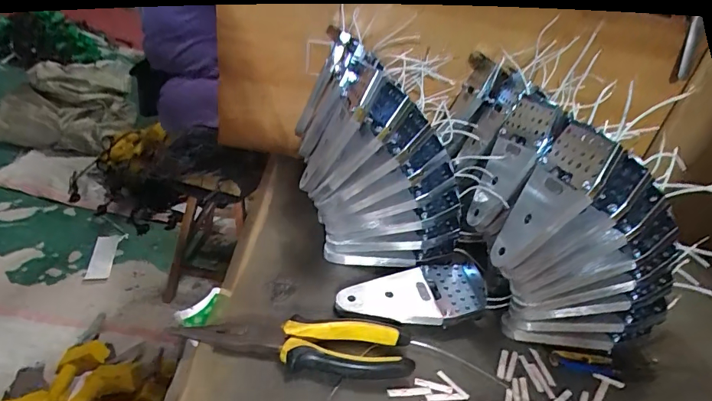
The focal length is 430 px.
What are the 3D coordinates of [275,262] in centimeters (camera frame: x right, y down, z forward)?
(-8.0, 6.1, 42.9)

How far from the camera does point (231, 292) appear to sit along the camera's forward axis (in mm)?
398

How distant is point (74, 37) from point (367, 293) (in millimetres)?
2615

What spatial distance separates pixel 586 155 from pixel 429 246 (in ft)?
0.559

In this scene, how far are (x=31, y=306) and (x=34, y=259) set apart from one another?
190mm

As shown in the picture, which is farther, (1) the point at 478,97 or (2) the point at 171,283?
(2) the point at 171,283

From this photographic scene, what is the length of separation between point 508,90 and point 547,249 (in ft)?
0.653

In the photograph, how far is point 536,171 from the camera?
0.386 m

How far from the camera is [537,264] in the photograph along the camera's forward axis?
366 millimetres

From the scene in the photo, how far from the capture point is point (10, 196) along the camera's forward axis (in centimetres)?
150.5

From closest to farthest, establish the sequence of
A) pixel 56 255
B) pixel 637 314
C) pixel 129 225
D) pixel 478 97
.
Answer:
pixel 637 314, pixel 478 97, pixel 56 255, pixel 129 225

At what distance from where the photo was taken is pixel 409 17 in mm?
447

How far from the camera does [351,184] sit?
0.412 metres

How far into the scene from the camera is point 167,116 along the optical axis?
0.921 meters

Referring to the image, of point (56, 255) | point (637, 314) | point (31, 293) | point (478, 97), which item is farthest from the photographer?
point (56, 255)

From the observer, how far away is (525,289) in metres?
0.379

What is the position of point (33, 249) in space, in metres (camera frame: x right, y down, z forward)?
(-1.029, 0.155, 1.378)

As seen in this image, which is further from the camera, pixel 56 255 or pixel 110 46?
pixel 110 46

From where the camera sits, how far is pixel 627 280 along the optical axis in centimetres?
36.3

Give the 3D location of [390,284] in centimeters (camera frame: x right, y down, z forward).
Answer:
(3.4, 8.2, 42.1)

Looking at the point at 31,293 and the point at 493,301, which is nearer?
the point at 493,301

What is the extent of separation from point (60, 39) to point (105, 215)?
1387mm

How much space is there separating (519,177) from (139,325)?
1.154 meters
